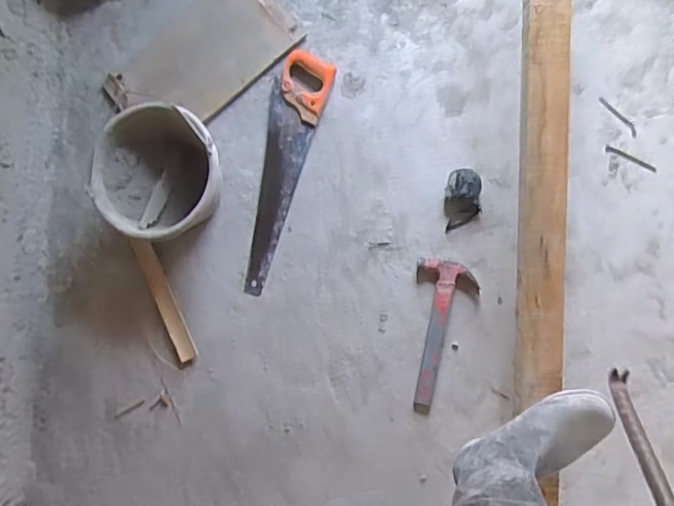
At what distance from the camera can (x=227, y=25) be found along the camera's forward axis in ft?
3.62

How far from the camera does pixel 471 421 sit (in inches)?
40.17

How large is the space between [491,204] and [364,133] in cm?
28.7

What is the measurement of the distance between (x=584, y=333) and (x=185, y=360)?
770 mm

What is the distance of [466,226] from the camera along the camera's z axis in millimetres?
1052

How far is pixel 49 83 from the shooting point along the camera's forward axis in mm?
1086

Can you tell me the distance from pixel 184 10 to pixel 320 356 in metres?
0.76

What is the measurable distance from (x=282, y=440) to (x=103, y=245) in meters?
0.54

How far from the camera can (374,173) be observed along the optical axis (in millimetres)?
1076

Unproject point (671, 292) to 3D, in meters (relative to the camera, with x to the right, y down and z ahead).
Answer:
(0.619, 0.072, 1.001)

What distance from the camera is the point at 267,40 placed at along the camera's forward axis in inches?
42.68

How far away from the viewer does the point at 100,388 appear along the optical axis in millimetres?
1072

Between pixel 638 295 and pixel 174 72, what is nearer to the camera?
pixel 638 295

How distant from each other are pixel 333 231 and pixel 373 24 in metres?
0.43

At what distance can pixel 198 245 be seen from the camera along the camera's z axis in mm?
1083

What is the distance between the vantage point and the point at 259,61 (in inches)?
43.08

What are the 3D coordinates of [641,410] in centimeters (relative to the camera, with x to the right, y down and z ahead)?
(55.7, 28.8, 98.8)

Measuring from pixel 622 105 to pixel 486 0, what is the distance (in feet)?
1.09

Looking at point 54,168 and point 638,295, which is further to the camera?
point 54,168

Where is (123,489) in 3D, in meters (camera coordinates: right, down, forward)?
(-0.423, 0.467, 1.054)
